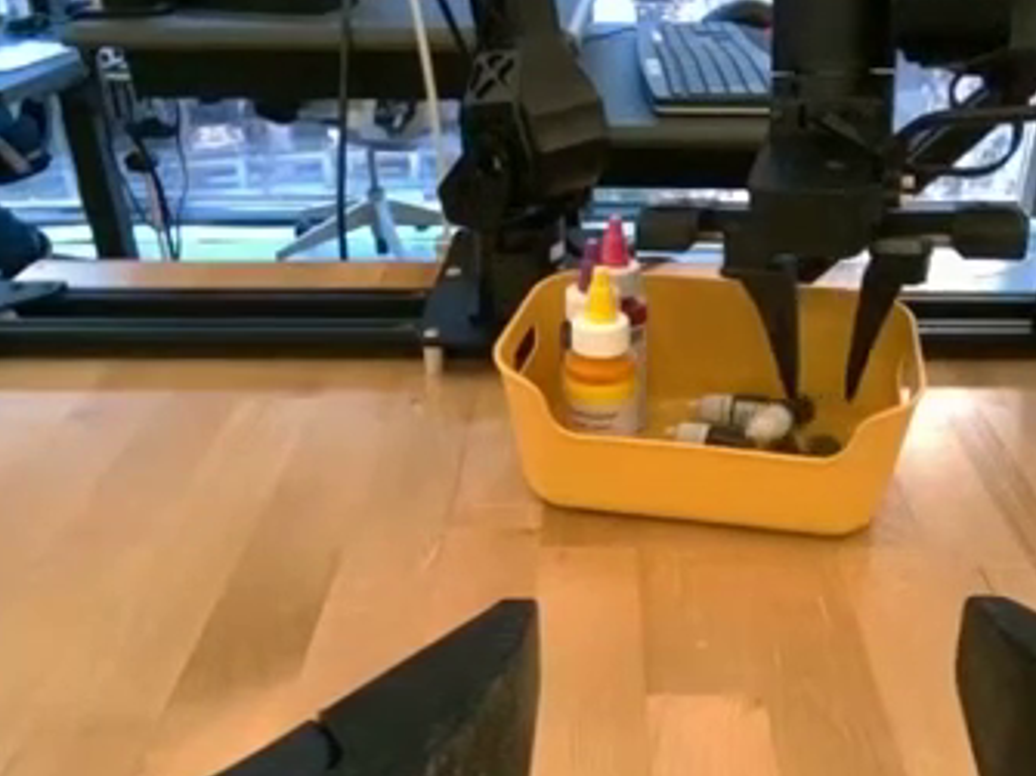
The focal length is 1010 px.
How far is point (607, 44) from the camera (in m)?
1.15
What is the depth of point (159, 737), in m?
0.37
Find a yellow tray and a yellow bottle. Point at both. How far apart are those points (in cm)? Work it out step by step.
Yellow tray: at (660, 477), depth: about 46.7 cm
Yellow bottle: at (598, 366), depth: about 47.5 cm
Offset in the image plane: about 6.0 cm
Depth offset = 47.5 - 46.7 = 0.8 cm
Total distance = sqrt(offset in the image plane^2 + depth offset^2) = sqrt(6.0^2 + 0.8^2) = 6.1 cm
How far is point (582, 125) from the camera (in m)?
0.58
